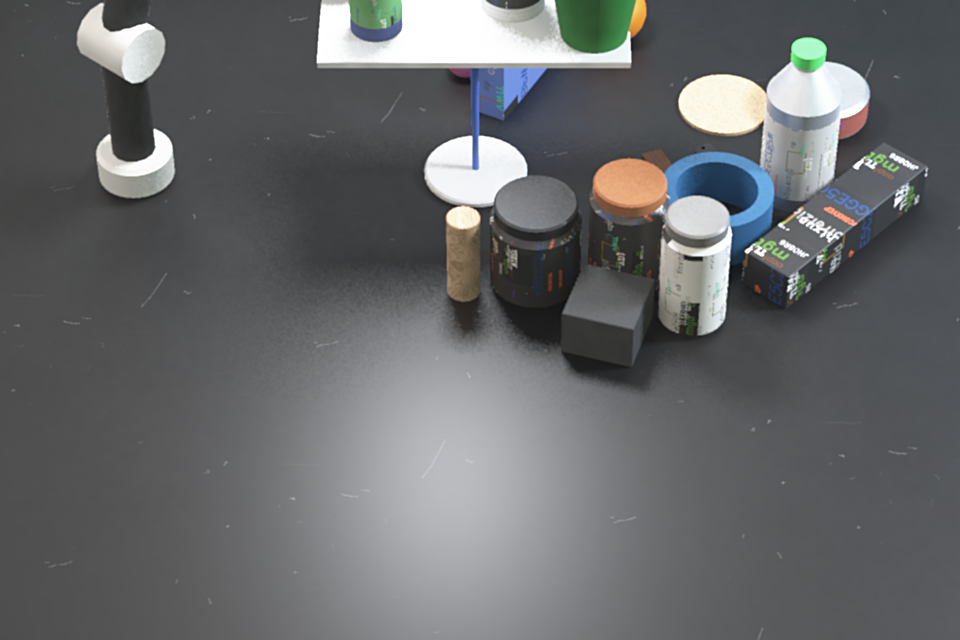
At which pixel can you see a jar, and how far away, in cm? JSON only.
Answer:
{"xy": [628, 218], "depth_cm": 240.6}

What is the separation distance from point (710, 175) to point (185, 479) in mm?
581

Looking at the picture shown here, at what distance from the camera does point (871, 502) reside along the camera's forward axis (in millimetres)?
2309

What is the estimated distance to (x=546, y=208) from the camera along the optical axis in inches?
95.69

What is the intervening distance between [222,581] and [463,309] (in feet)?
1.225

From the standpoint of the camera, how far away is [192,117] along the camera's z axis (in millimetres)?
2671

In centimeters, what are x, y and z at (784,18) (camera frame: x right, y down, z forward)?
(30.6, -30.3, 277.7)

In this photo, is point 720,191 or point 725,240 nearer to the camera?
point 725,240

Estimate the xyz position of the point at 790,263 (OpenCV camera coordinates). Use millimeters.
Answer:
(277, -50, 2461)

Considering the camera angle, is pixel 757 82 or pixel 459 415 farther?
pixel 757 82

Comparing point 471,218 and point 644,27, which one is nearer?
point 471,218

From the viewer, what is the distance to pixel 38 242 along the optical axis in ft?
8.347

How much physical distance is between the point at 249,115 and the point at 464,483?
0.526 metres

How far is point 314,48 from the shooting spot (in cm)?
274.7

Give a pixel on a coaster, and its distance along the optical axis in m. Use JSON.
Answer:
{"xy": [723, 105], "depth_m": 2.674}

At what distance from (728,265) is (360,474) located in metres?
0.374

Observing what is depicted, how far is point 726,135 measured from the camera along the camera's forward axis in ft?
8.685

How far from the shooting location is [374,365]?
242.7 centimetres

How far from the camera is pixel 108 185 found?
101.70 inches
